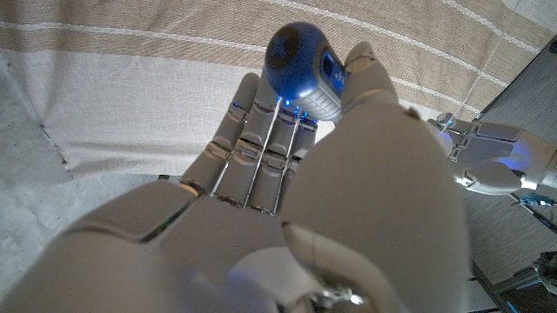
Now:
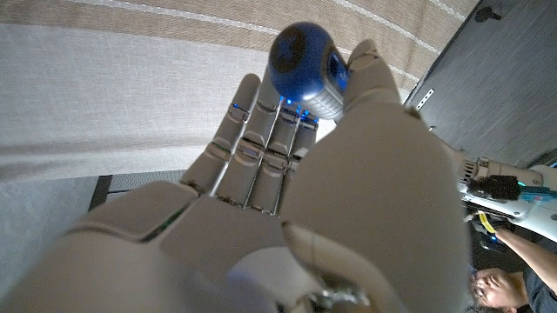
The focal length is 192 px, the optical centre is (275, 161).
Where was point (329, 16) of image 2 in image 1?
[387, 50]
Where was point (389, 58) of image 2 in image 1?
[446, 89]
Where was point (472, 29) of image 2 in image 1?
[545, 62]
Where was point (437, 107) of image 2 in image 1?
hidden
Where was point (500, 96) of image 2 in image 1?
out of view
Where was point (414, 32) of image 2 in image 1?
[477, 65]
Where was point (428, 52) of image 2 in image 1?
[492, 84]
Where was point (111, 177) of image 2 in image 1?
[167, 179]
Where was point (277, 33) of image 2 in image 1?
hidden
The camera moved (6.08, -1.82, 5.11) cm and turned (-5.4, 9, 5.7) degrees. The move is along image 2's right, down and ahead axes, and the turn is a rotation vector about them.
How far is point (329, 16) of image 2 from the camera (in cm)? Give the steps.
Match in image 1: (387, 50)
Lens distortion: small, but non-square pixels can throw off triangulation
Depth by eye ≈ 56.3 cm
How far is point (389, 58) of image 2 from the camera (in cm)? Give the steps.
Match in image 1: (446, 89)
Lens distortion: small, but non-square pixels can throw off triangulation
Depth by eye ≈ 74.5 cm
